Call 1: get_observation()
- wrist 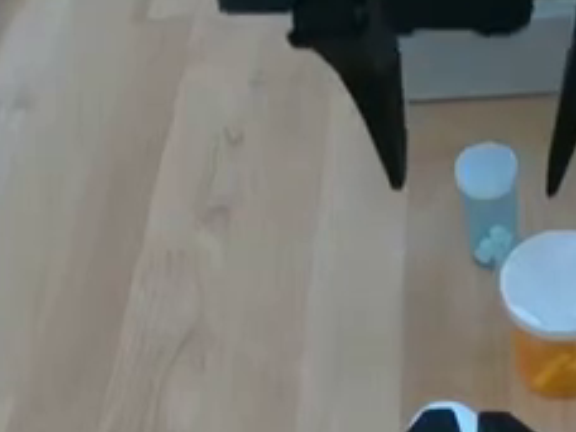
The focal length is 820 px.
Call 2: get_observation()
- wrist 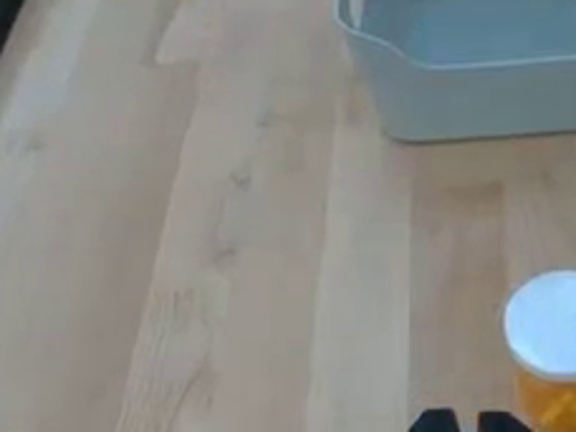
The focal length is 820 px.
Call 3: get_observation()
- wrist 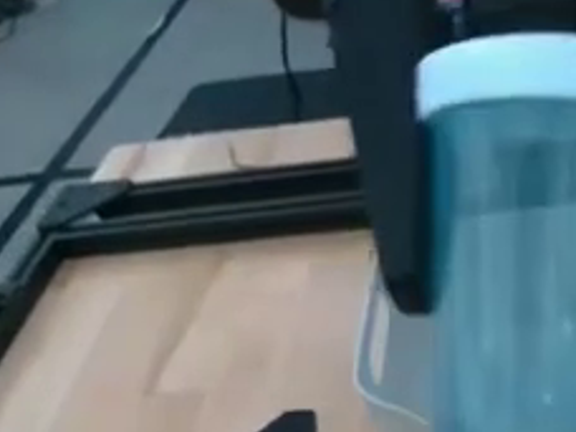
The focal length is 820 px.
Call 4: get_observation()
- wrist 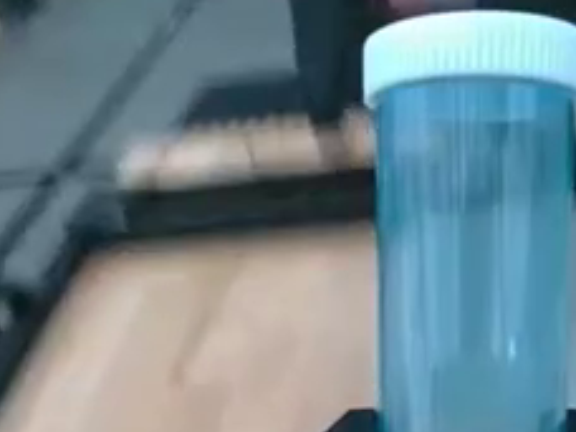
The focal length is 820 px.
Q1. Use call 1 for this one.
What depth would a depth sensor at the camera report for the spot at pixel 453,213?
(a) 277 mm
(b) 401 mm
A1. (b) 401 mm

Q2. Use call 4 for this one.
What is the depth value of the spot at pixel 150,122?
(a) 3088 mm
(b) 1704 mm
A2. (a) 3088 mm

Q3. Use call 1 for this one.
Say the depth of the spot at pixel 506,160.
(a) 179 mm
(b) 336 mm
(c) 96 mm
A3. (b) 336 mm

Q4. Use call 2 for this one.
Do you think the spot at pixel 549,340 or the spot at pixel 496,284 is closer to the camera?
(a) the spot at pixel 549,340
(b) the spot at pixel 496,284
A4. (a) the spot at pixel 549,340

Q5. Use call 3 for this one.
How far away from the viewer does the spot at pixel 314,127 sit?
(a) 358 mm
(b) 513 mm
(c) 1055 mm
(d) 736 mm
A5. (d) 736 mm

